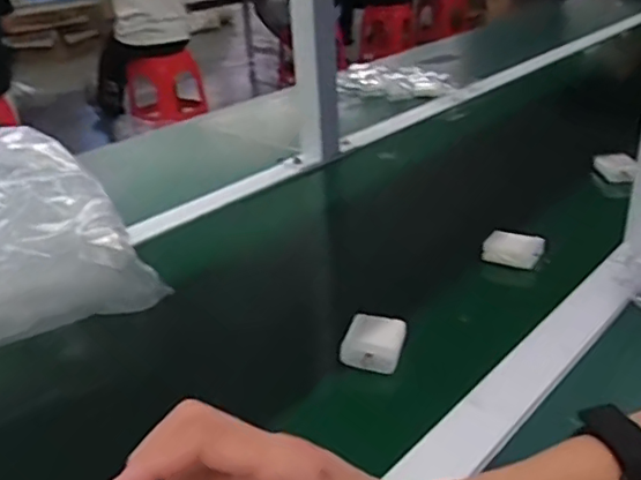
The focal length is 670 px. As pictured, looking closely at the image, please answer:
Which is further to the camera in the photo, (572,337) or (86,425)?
(86,425)

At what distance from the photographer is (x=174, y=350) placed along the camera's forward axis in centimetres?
66.1

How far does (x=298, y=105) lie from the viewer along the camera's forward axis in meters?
0.916

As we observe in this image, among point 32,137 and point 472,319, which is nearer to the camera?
point 472,319

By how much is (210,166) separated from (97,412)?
1.494 feet

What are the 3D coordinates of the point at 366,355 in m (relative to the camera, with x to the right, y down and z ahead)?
(0.035, 0.087, 0.500)

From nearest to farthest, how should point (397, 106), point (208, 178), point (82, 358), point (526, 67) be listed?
point (82, 358) < point (208, 178) < point (397, 106) < point (526, 67)

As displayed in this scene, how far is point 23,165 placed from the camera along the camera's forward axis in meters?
0.685

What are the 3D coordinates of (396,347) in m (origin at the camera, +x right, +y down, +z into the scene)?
(0.057, 0.081, 0.501)

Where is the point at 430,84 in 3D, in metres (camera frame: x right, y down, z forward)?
(0.195, -0.276, 1.184)

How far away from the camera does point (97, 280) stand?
58.6 centimetres

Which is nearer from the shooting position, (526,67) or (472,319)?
(472,319)

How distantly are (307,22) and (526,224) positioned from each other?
37.8cm

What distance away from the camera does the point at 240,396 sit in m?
0.681

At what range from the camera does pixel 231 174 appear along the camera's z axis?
1007mm

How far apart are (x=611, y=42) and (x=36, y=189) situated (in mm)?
1659

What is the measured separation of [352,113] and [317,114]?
301mm

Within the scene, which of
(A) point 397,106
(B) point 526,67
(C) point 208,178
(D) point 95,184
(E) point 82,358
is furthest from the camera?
(B) point 526,67

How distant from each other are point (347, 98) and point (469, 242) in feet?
1.442

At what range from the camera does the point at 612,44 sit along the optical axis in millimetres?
1842

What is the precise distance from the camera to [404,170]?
925 millimetres

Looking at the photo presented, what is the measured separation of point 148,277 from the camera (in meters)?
0.596

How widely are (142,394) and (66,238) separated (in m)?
0.184
